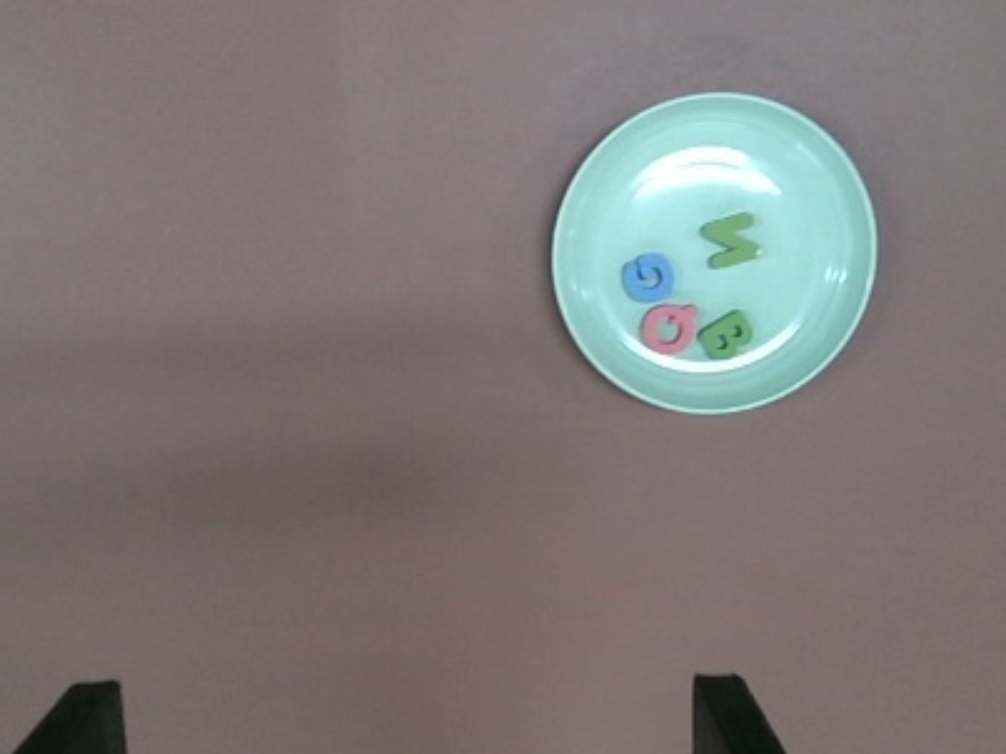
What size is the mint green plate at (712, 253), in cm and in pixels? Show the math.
Physical size: about 19.7 cm
Edges: (552, 253), (874, 253)
Apparent size = 874 - 552 = 322 px
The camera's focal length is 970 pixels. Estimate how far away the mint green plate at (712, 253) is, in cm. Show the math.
Distance = focal length * physical size / apparent size = 970 * 19.7 / 322 = 59.3 cm
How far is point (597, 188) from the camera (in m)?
0.606
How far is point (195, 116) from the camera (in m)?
0.623
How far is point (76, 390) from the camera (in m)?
0.657
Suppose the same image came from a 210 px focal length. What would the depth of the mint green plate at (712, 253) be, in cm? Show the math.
Distance = focal length * physical size / apparent size = 210 * 19.7 / 322 = 12.8 cm
